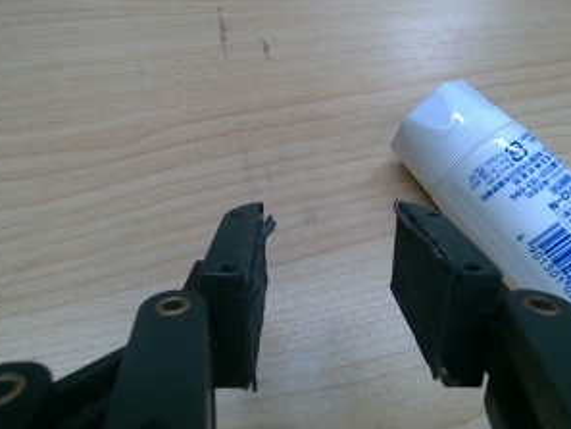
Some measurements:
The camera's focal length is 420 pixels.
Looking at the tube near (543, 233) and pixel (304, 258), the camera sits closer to the tube near (543, 233).
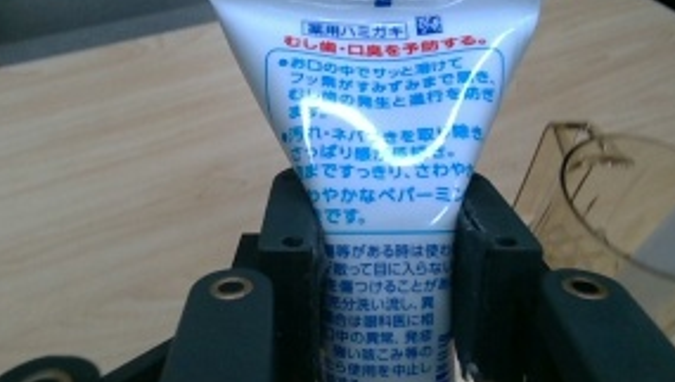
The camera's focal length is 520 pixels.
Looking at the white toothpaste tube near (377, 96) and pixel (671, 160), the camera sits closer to the white toothpaste tube near (377, 96).
